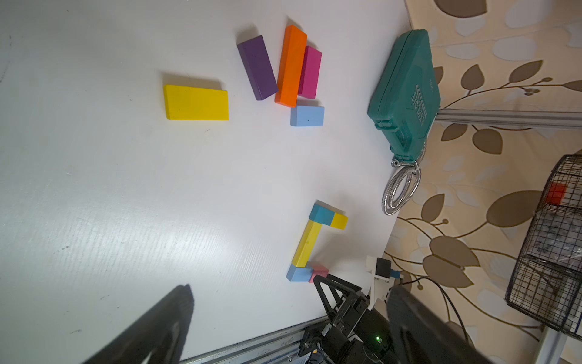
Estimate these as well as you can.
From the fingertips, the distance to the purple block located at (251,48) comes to 9.4 in.
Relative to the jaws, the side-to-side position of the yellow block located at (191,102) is 3.9 in left.
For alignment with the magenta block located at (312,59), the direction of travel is right.
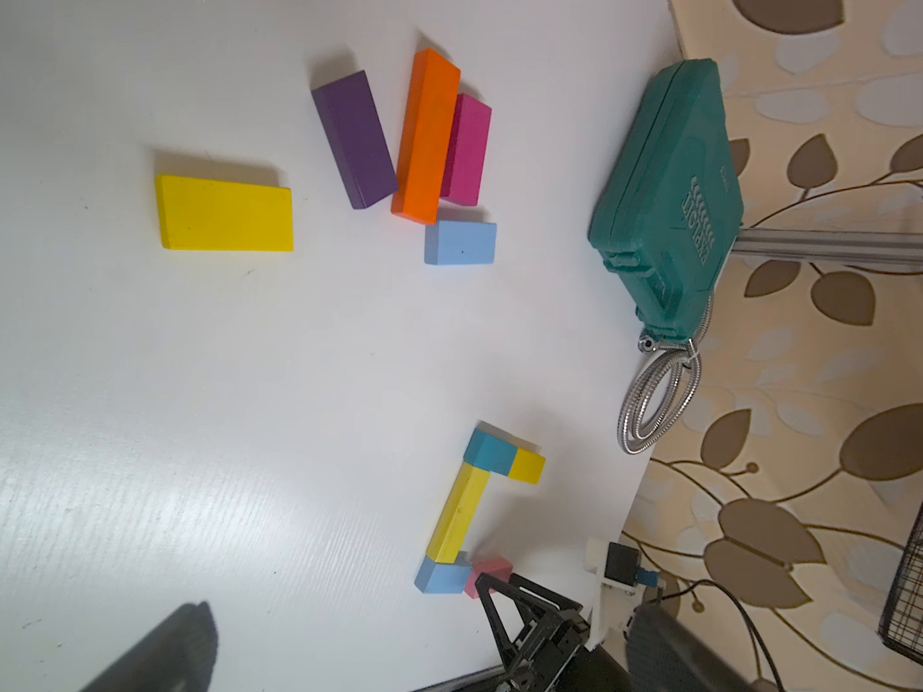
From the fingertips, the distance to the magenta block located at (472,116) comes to 11.3 in.
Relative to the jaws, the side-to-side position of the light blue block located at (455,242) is 0.9 in right.
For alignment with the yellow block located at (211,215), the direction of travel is left.
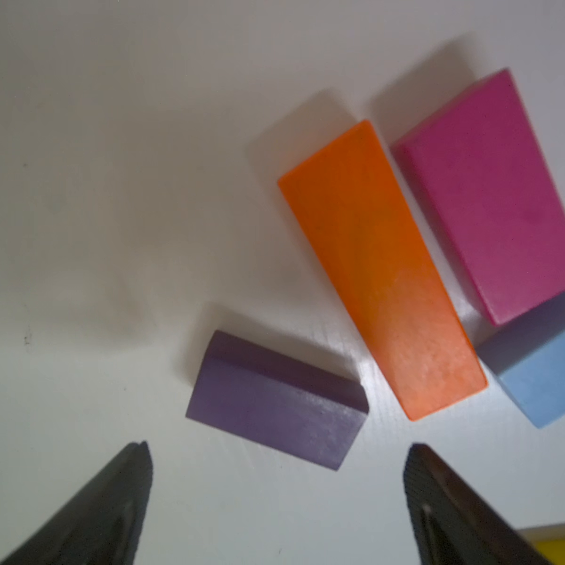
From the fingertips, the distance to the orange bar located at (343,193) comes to 3.0 in.
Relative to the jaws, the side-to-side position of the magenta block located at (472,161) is 2.0 in right.
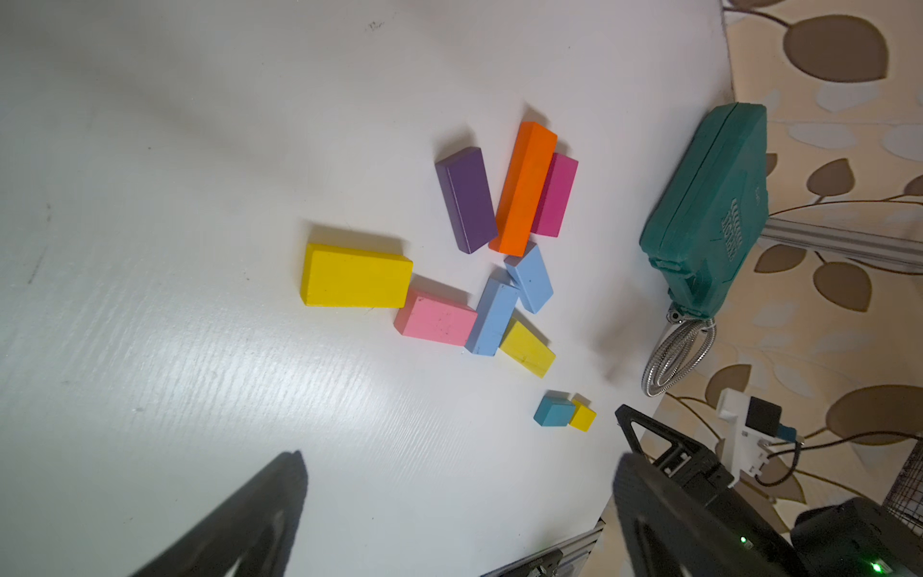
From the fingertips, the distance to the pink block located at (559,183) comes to 8.7 in.
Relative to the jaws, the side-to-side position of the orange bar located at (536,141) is 2.1 in right.
